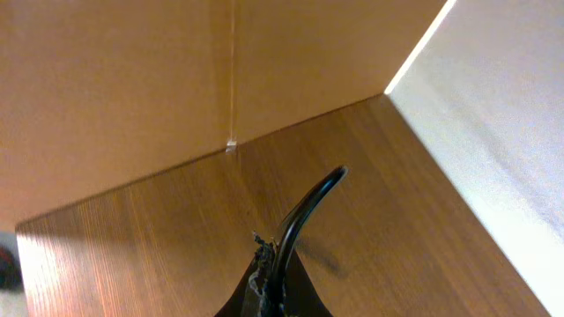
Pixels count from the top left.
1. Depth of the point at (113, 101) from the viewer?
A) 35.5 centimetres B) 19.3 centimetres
A) 35.5 centimetres
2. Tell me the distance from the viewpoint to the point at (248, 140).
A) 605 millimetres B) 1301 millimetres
A) 605 millimetres
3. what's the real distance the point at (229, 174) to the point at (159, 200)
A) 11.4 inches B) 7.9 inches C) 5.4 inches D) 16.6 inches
C) 5.4 inches
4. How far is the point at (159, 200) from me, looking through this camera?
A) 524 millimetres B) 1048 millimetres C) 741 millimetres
A) 524 millimetres
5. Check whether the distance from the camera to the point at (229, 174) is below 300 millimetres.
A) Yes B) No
B) No
